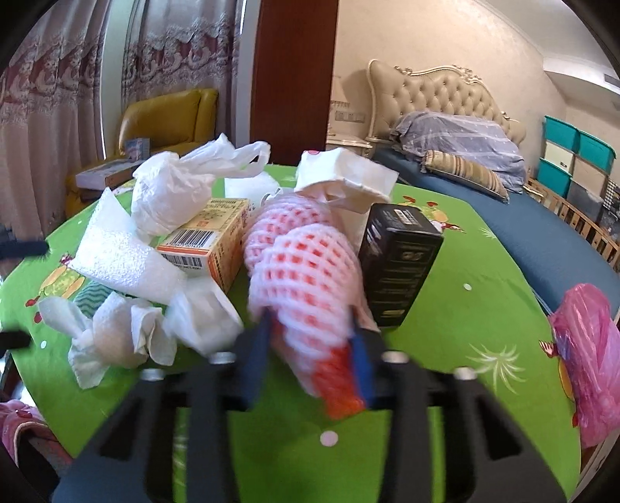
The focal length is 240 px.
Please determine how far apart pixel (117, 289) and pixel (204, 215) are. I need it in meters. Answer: 0.106 meters
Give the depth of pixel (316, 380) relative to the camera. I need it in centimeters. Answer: 10.3 centimeters
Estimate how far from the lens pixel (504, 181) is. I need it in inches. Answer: 52.8 inches
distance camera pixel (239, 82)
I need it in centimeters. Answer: 121.1 centimeters
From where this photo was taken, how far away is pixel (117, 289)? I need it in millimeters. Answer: 113 millimeters
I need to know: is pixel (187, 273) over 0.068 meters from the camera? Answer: Yes
